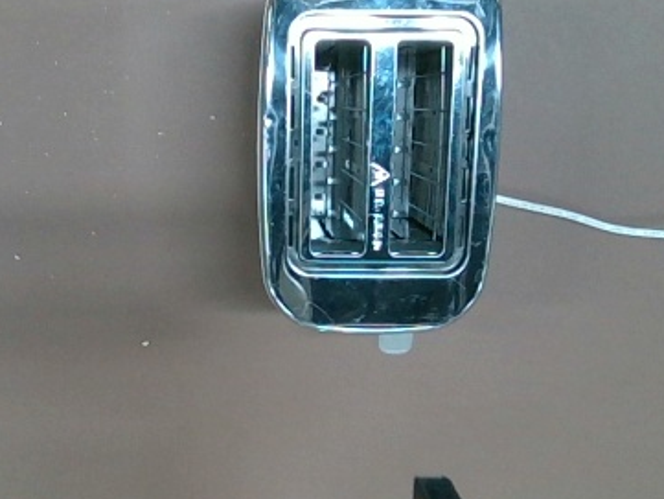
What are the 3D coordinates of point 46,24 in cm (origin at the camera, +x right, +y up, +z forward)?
(-24.6, 19.4, 58.6)

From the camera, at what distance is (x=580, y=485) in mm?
729

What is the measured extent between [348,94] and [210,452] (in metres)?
0.37

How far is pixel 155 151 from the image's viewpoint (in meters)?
0.62

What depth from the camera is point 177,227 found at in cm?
63.4

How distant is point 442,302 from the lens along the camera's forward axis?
48.6 centimetres

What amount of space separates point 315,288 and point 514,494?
37.5 centimetres

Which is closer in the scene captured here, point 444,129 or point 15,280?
point 444,129

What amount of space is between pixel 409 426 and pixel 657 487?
0.26 m

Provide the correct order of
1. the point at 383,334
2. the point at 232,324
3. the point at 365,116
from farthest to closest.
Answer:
1. the point at 232,324
2. the point at 383,334
3. the point at 365,116

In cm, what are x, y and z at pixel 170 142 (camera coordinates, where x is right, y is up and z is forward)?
(-14.4, 9.5, 61.8)

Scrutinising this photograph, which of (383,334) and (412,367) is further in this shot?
(412,367)

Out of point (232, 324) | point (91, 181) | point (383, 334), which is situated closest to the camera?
point (383, 334)

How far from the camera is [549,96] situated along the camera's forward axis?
25.53 inches

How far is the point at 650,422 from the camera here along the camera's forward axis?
0.72m

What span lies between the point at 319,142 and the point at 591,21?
28.2 centimetres

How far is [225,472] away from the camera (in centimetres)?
68.6

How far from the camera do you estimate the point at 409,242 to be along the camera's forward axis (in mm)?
499

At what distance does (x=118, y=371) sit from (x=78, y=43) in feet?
0.98

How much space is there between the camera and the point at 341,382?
0.68m

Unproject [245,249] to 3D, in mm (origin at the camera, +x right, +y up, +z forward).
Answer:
(-80, 0, 645)

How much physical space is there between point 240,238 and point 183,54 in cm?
17.0

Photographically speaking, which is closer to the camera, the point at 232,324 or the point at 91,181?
the point at 91,181
